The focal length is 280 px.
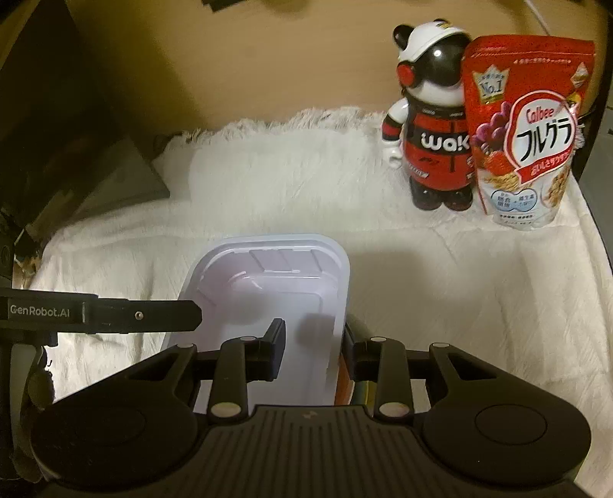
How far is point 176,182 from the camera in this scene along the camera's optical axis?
1.392 feet

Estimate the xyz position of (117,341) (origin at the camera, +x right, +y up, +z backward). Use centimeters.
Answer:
(-31.1, -13.3, -37.3)

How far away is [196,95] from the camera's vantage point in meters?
0.376

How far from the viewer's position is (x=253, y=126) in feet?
1.317

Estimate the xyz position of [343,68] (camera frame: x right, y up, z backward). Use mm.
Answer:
(45, 256, -318)

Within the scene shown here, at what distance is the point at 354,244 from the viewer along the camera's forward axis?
1.186 feet

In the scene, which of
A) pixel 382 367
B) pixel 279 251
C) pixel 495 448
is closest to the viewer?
pixel 495 448

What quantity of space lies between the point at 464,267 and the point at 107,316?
342mm

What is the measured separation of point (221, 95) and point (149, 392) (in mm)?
443

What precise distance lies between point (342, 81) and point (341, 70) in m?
0.018

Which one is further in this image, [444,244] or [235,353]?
[444,244]

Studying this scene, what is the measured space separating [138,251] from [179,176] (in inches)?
5.76

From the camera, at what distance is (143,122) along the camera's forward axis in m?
0.413

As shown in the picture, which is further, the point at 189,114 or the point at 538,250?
the point at 189,114

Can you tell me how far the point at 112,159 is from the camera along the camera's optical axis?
34.4 centimetres

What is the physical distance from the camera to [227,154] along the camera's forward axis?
41.6 centimetres

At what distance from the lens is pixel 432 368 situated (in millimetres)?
79

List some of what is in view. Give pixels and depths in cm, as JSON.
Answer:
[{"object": "tan wall", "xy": [267, 69], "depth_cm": 33.4}, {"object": "white fringed blanket", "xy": [441, 291], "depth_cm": 29.8}, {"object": "red cereal bag", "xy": [533, 130], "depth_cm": 20.7}, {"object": "white rectangular tray", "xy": [267, 275], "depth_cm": 19.7}]
